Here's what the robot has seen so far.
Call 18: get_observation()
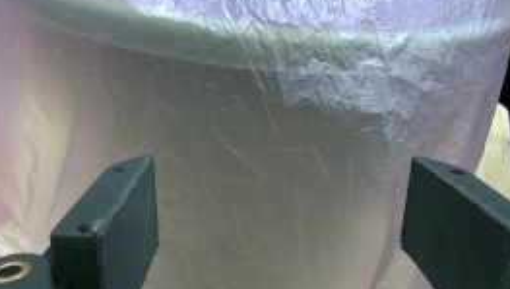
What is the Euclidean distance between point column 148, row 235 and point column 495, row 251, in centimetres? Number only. 6.9
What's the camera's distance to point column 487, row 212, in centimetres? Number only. 7.4
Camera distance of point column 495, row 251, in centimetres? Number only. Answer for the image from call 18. 7.0
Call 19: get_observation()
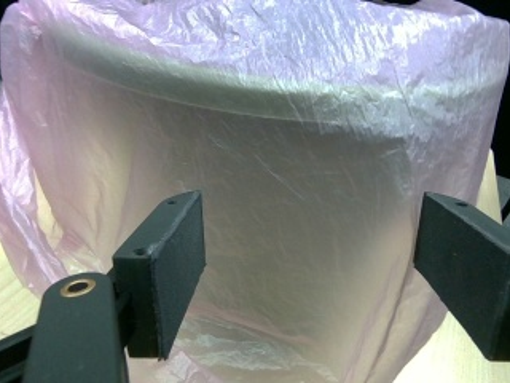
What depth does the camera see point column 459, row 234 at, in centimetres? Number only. 8.0
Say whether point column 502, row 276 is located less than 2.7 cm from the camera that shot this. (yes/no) No
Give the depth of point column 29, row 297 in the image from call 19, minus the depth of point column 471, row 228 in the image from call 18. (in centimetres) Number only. 19.0
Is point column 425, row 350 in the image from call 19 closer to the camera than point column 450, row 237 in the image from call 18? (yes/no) No
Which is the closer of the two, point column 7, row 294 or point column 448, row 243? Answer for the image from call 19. point column 448, row 243
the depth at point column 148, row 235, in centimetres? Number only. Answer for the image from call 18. 9.4
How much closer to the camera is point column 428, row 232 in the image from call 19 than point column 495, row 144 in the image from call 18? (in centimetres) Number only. 36.8
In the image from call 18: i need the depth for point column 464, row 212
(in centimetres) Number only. 8.0
